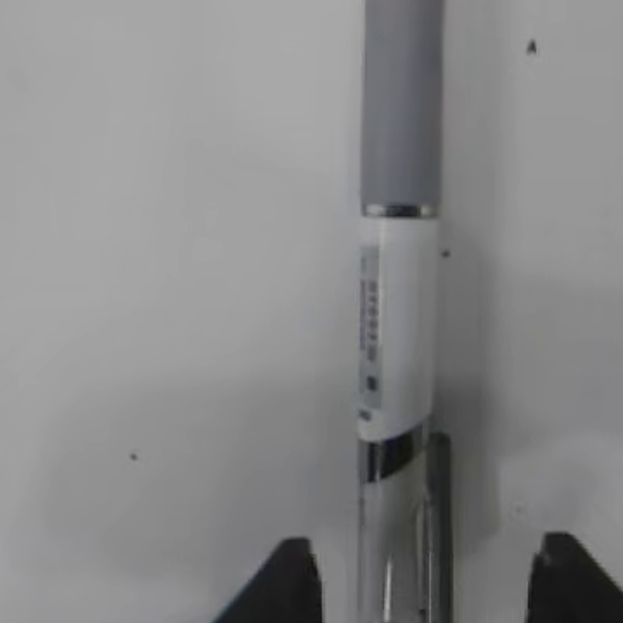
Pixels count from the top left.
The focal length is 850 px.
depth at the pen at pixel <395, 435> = 12.8 cm
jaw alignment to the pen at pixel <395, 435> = left: 0.3 cm / up: 1.3 cm
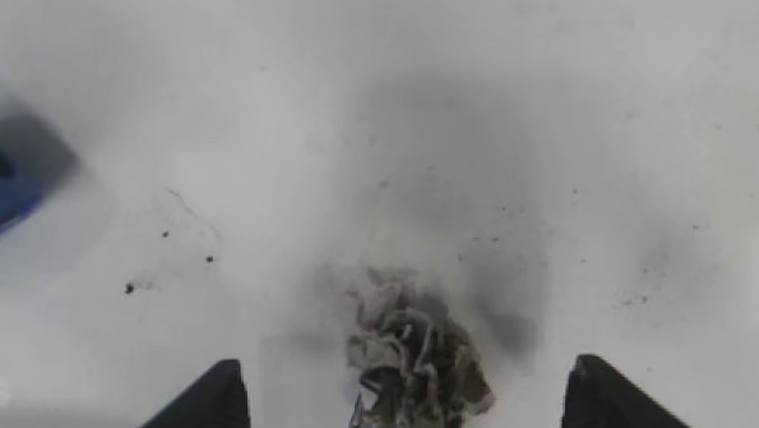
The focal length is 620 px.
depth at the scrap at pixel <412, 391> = 12.0 cm
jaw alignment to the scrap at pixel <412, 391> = right: 0.2 cm / down: 0.2 cm
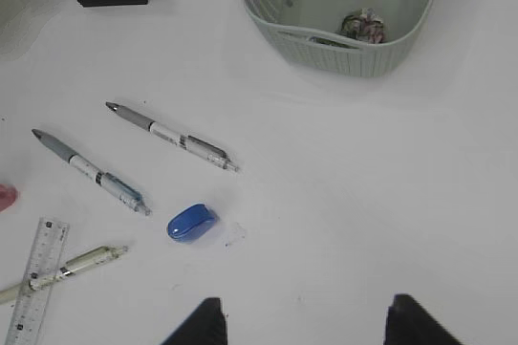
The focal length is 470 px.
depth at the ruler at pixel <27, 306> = 44.8 cm
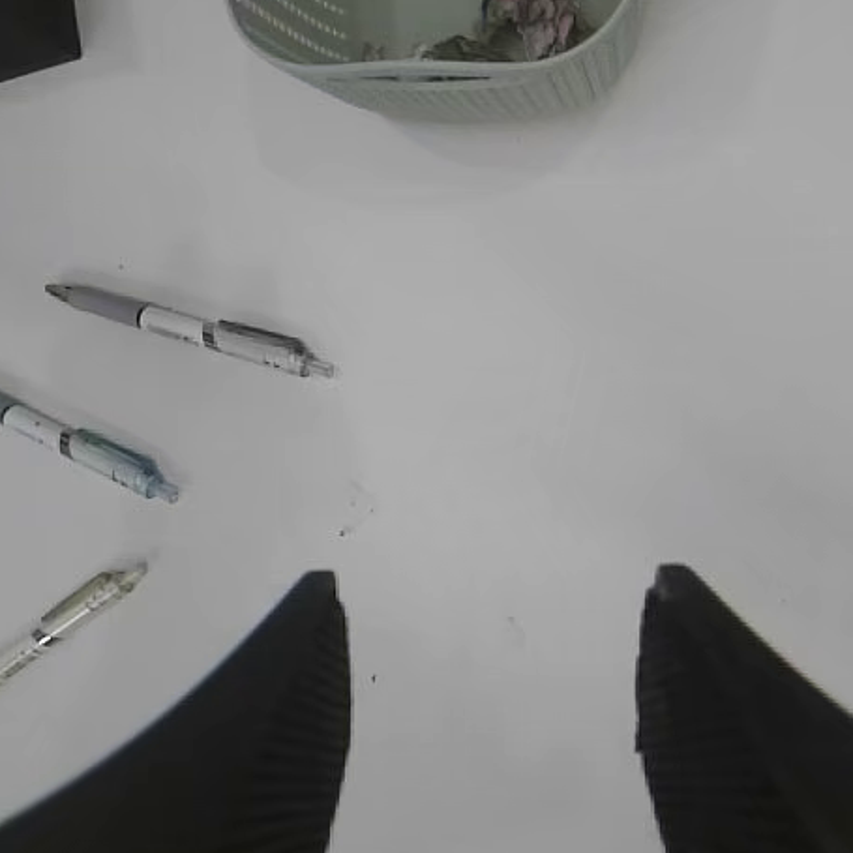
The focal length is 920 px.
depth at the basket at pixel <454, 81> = 32.0 cm
